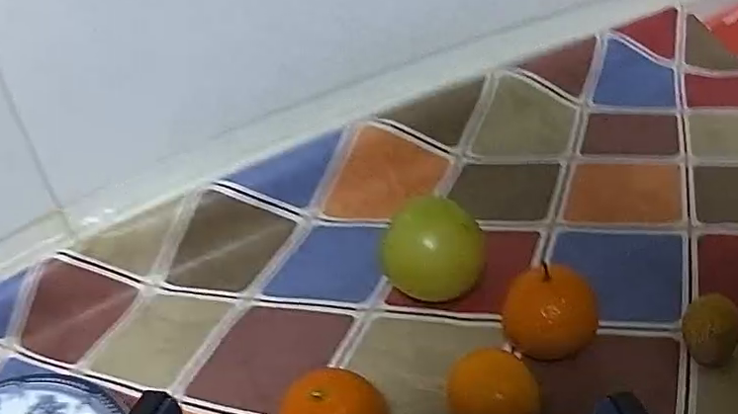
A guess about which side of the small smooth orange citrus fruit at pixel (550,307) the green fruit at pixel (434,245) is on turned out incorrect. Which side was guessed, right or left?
Right
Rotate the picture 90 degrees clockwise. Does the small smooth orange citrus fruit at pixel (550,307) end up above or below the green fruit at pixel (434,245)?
Below
